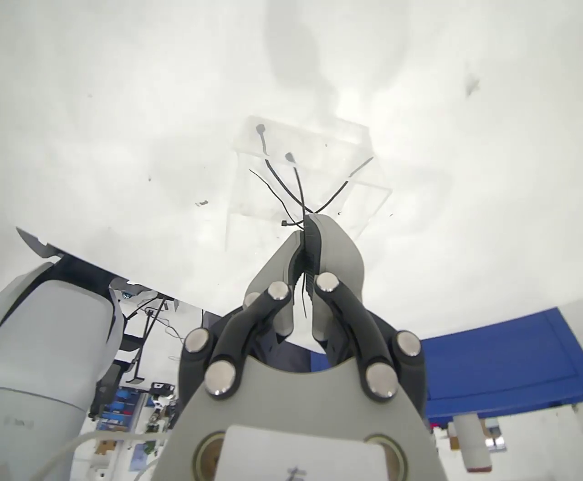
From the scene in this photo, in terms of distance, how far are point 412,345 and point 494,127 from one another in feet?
0.483

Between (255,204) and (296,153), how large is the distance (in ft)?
0.191

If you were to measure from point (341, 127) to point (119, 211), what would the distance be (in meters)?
0.204

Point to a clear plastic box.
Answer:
(364, 150)

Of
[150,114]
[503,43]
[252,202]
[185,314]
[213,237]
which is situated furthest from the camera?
[185,314]

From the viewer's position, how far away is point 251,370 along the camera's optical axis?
0.202 ft

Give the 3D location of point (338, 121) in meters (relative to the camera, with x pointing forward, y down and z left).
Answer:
(0.133, -0.067, -0.026)

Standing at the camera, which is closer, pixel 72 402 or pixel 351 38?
pixel 351 38

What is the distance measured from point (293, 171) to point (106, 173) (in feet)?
0.483

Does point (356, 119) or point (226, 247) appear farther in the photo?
point (226, 247)

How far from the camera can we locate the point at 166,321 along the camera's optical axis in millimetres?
2133

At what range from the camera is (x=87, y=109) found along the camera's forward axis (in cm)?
12.7

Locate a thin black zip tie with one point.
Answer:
[299, 189]

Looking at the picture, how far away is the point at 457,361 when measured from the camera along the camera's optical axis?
0.455 m

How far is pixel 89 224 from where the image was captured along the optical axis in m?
0.206

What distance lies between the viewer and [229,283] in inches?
11.27

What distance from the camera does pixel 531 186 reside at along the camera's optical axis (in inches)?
6.41

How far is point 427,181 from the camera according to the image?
0.164 m

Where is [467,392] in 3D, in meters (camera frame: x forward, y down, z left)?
(0.422, 0.328, -0.345)
